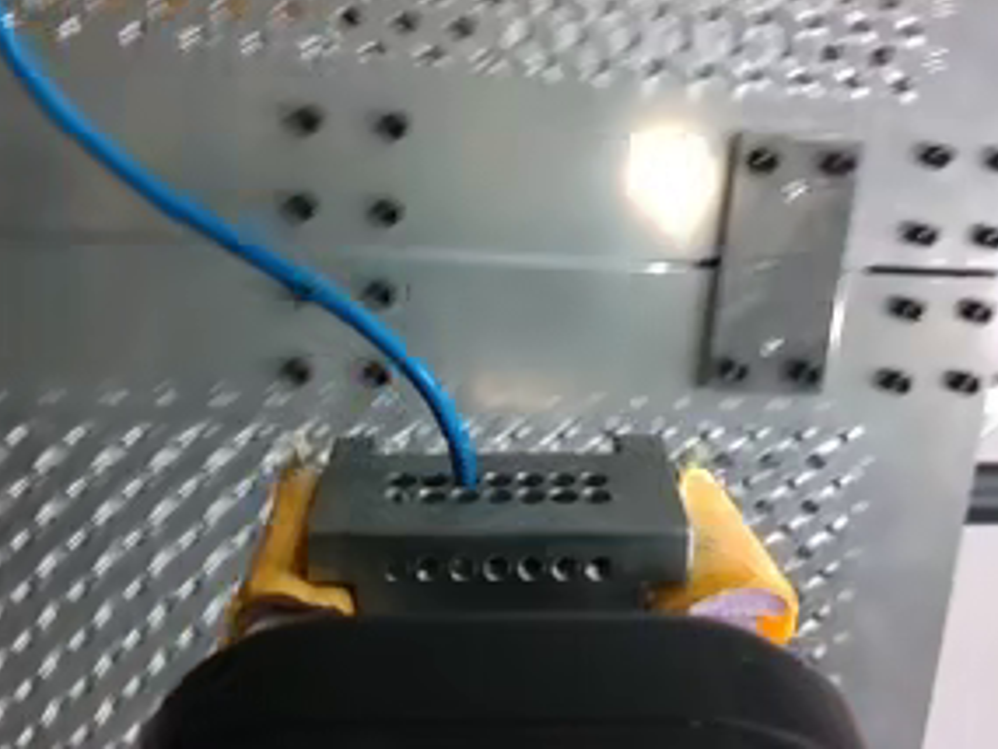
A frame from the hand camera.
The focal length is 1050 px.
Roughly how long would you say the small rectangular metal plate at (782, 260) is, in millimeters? 98 mm
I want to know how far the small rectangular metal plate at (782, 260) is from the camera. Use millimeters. 407 mm
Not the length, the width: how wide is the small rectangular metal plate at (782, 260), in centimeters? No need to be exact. 5 cm
